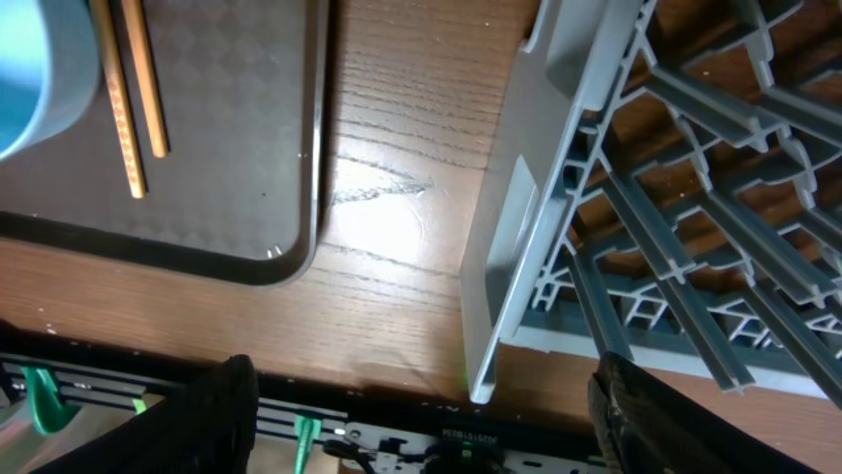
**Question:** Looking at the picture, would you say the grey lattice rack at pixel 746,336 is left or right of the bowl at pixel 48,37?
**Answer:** Right.

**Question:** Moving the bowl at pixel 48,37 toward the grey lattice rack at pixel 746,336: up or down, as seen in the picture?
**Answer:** Down.

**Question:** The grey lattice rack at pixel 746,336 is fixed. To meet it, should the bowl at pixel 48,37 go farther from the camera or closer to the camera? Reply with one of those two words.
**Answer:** Farther.

